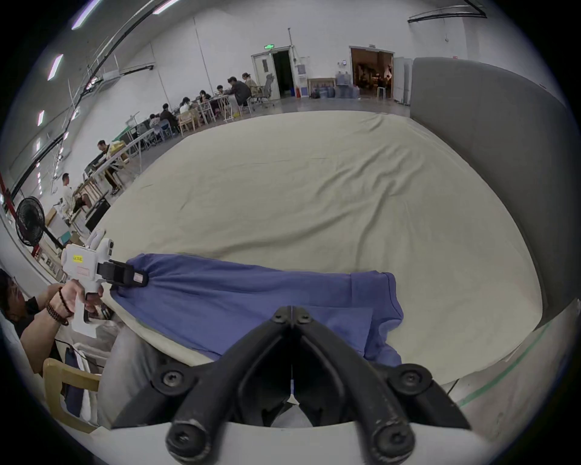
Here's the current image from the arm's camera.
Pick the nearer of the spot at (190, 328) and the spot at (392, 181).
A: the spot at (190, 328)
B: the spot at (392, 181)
A
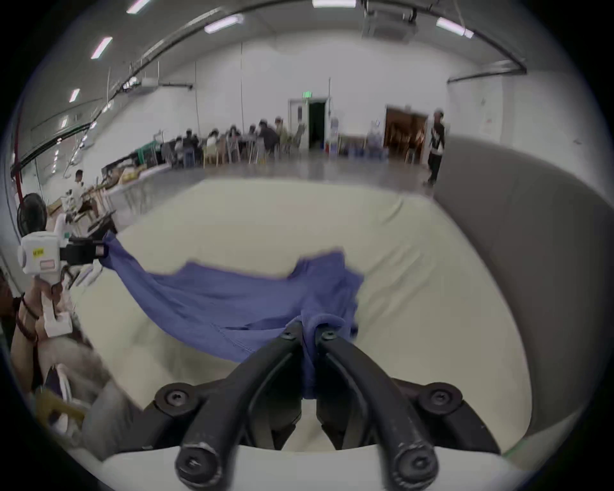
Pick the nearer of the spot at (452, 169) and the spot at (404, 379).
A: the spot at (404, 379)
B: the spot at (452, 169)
A
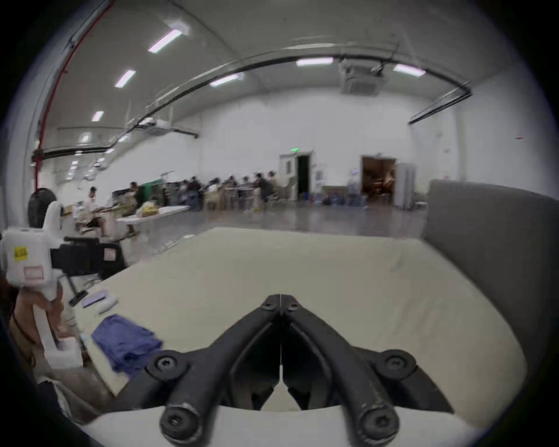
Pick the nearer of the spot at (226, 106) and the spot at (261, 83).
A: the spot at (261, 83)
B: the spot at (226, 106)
A
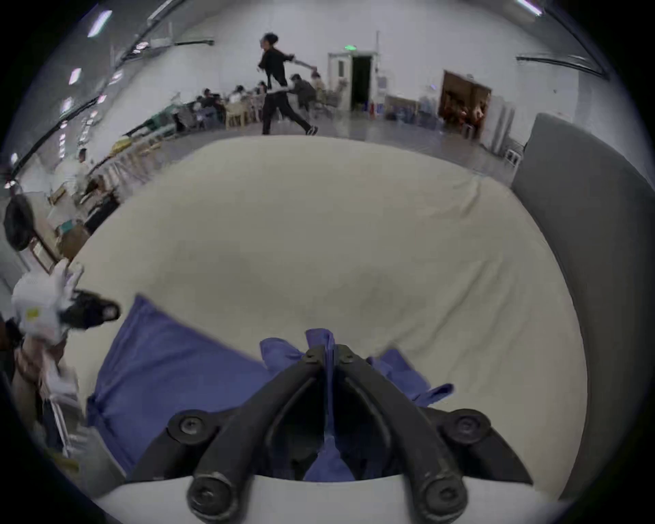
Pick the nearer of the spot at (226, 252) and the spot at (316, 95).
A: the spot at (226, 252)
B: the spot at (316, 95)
A
